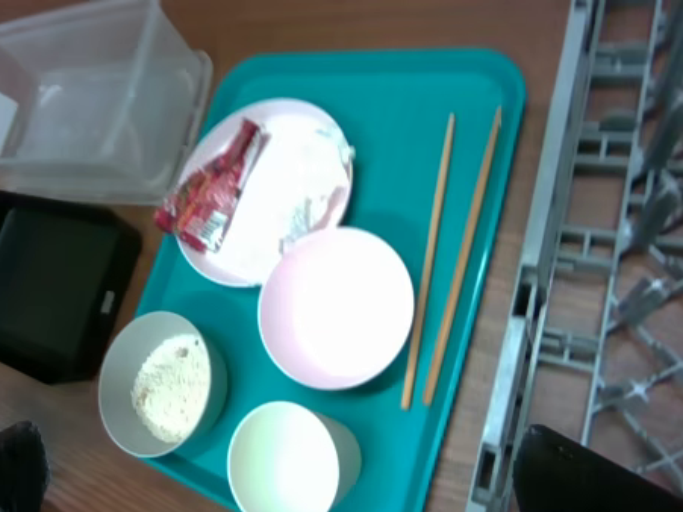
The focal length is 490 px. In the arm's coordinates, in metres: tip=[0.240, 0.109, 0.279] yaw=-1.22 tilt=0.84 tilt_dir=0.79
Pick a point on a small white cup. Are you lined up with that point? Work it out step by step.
Small white cup: at (294, 449)
Spot straight below the gripper: (451, 435)
Error right in the picture ≈ -0.091 m
Error up in the picture ≈ -0.009 m
Picture right, in the arm's axes = (cos(yaw), sin(yaw)) = (cos(-1.22), sin(-1.22)) = (0.344, -0.939)
Picture up, in the arm's axes = (-sin(yaw), cos(yaw)) = (0.939, 0.344)
Move = error right × picture right + error up × picture up = -0.091 × (0.344, -0.939) + (-0.009) × (0.939, 0.344) = (-0.040, 0.082) m
New position = tip + move = (0.240, 0.109) + (-0.040, 0.082) = (0.200, 0.191) m
Length of the move = √((-0.040)² + 0.082²) = 0.091 m
Lined up (within 0.02 m)? 0.091 ≥ 0.02, so no
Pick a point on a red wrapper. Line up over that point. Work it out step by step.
Red wrapper: at (194, 214)
Spot straight below the gripper: (451, 435)
Error right in the picture ≈ -0.217 m
Error up in the picture ≈ 0.199 m
Picture right, in the arm's axes = (cos(yaw), sin(yaw)) = (cos(-1.22), sin(-1.22)) = (0.344, -0.939)
Picture up, in the arm's axes = (-sin(yaw), cos(yaw)) = (0.939, 0.344)
Move = error right × picture right + error up × picture up = -0.217 × (0.344, -0.939) + 0.199 × (0.939, 0.344) = (0.112, 0.272) m
New position = tip + move = (0.240, 0.109) + (0.112, 0.272) = (0.352, 0.381) m
Length of the move = √(0.112² + 0.272²) = 0.294 m
Already lined up (within 0.02 m)? 0.294 ≥ 0.02, so no
